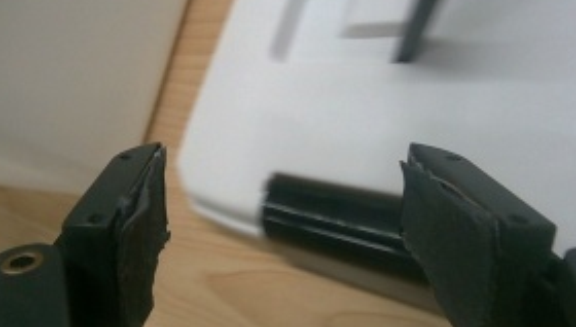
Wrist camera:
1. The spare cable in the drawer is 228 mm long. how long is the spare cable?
228 mm
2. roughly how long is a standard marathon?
about 42.2 km
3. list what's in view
gripper fingers, white object, glossy black piece, dark bar, wood-grain surface
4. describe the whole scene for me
Two dark gripper fingers come in from the lower left and right over a wood-grain surface. Between and beyond them is a white object with a rounded corner and a glossy black piece along its near edge. A dark bar shows near the top, and a pale surface fills the upper left.
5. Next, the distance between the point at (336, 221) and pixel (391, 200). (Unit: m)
0.018
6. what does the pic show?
A blurry close-up of a gripper over a white object with a glossy black piece at its edge, on a wood-grain surface.
